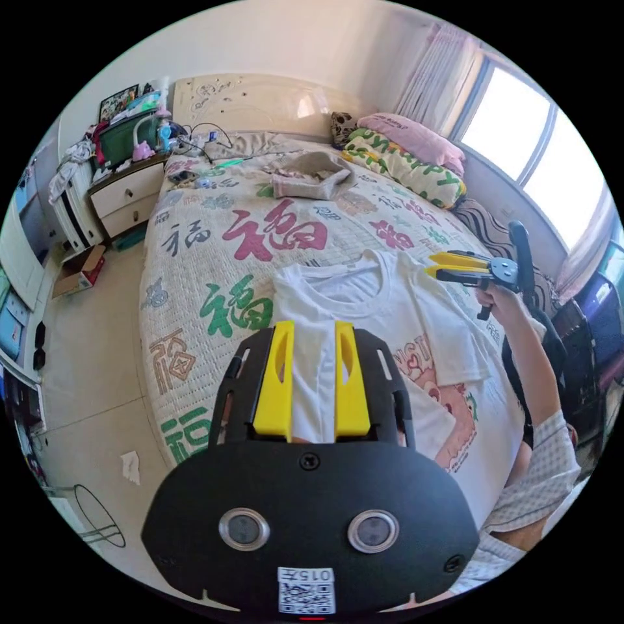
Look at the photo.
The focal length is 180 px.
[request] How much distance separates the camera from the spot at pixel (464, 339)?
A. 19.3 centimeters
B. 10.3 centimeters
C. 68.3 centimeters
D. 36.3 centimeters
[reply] D
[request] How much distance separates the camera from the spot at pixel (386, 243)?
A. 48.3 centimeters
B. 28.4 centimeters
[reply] A
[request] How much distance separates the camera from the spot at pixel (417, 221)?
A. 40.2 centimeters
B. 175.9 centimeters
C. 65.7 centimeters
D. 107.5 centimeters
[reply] C
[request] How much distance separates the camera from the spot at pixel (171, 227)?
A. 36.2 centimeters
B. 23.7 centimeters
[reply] A
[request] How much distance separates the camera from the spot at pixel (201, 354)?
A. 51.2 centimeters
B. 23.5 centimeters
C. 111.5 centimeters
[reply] B
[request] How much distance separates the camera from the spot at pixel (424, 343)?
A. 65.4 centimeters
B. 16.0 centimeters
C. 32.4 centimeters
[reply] C
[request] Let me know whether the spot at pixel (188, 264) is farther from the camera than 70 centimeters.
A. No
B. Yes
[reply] A
